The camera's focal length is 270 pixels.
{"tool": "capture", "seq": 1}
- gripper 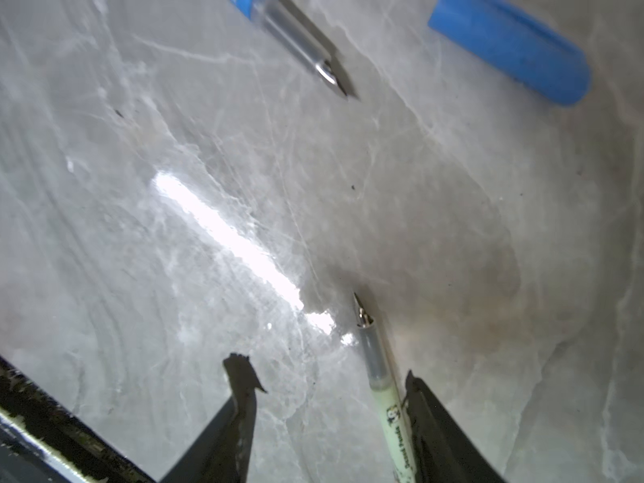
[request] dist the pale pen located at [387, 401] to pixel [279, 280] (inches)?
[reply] 3.0in
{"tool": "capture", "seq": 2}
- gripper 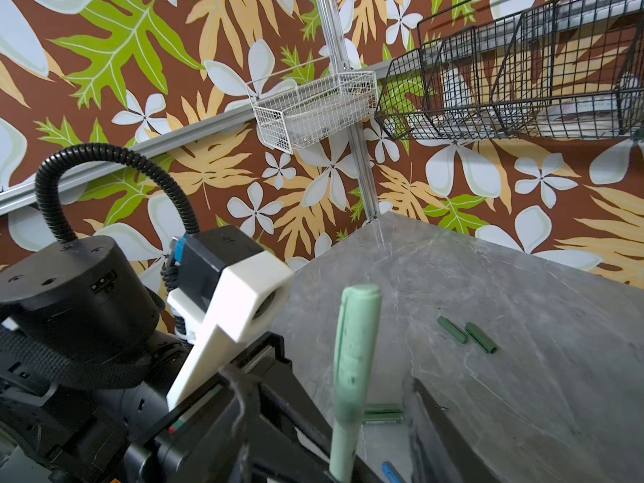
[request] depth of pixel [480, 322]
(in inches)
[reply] 18.3in
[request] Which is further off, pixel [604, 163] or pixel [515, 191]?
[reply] pixel [515, 191]
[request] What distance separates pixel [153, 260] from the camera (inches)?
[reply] 25.4in
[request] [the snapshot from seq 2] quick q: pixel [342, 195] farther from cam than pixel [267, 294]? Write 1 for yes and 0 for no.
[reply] 1
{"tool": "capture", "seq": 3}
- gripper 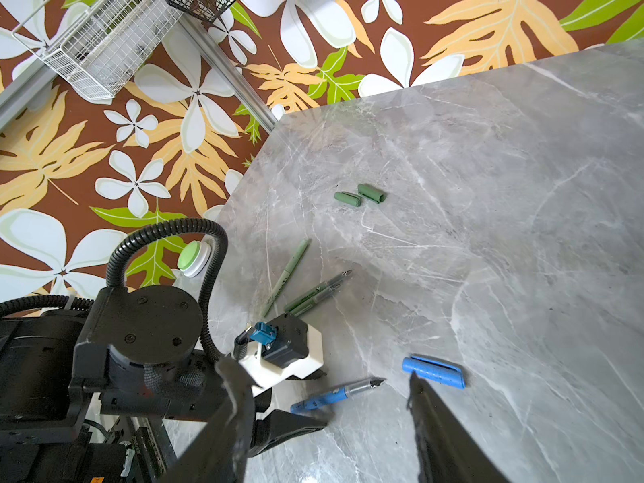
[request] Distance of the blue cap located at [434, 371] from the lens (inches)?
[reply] 10.2in
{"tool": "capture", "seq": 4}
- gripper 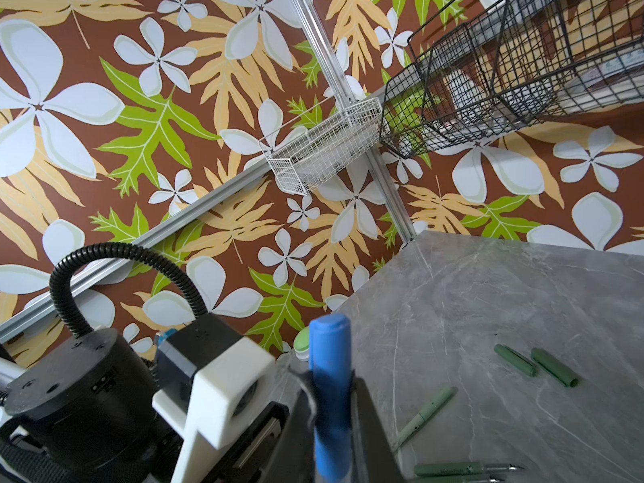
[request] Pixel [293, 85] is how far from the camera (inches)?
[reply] 28.1in
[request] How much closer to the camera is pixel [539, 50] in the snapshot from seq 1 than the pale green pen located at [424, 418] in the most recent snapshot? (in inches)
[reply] 11.6in
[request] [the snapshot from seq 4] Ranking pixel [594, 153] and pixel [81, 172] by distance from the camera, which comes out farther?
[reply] pixel [81, 172]
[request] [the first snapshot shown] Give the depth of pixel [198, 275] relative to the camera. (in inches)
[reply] 5.4in
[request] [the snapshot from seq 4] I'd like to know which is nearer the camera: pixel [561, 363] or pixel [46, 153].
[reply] pixel [561, 363]
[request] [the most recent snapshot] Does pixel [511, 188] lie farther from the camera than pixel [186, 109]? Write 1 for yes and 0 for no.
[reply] 0
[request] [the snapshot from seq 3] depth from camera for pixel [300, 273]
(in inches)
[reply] 17.6in
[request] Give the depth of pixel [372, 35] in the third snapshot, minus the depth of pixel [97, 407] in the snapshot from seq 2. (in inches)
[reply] 11.0in
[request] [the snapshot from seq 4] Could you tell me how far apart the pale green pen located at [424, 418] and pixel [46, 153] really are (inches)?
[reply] 31.4in
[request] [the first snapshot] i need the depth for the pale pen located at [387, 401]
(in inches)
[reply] 5.3in
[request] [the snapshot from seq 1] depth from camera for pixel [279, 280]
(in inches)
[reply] 5.2in
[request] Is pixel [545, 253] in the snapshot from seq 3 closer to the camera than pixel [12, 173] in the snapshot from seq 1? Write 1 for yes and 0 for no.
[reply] 0
